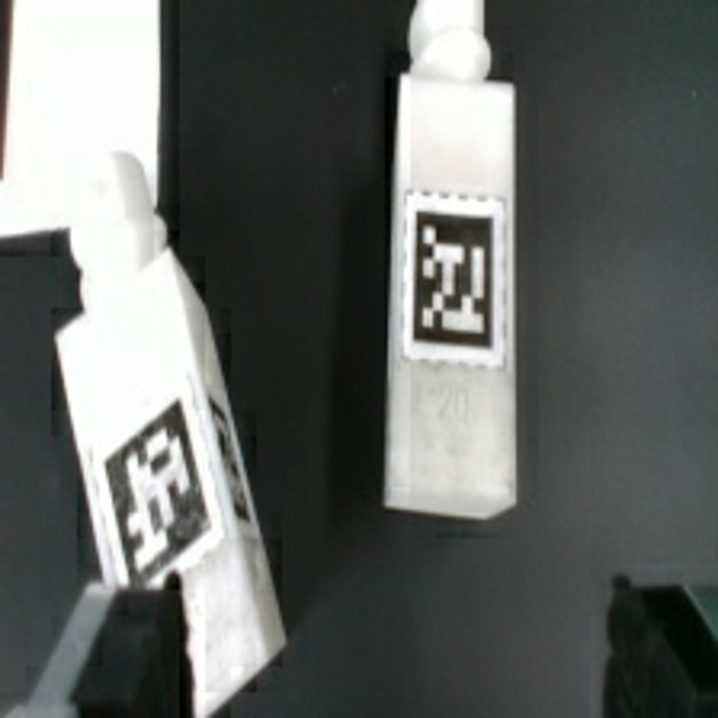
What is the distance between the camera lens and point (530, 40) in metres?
0.173

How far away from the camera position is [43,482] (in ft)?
0.495

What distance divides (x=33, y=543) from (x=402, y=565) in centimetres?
10.8

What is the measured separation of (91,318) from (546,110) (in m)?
0.142

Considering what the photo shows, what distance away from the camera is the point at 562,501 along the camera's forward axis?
0.152 metres

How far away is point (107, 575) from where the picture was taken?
119 mm

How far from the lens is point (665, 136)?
169 mm

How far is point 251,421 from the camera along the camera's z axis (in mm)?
154

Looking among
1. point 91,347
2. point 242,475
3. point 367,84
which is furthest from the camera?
point 367,84

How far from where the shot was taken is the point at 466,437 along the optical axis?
12.4cm

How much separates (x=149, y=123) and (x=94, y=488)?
7.5cm

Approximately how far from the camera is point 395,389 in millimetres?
126

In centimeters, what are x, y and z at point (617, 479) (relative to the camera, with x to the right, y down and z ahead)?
(7.6, 2.1, 15.3)

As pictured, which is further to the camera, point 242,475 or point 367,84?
point 367,84

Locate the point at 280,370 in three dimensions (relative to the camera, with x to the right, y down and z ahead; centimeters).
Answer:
(-2.6, 0.3, 15.6)

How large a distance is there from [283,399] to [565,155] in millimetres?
102

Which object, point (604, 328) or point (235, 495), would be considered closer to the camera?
point (235, 495)

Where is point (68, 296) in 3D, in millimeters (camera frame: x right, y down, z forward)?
(-92, -10, 158)

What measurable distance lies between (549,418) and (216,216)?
11.1cm

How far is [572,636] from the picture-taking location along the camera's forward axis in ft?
0.482

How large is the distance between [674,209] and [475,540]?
0.296 ft

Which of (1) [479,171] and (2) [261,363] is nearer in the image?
(1) [479,171]

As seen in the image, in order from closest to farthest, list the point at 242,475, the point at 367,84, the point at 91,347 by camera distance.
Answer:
the point at 91,347, the point at 242,475, the point at 367,84
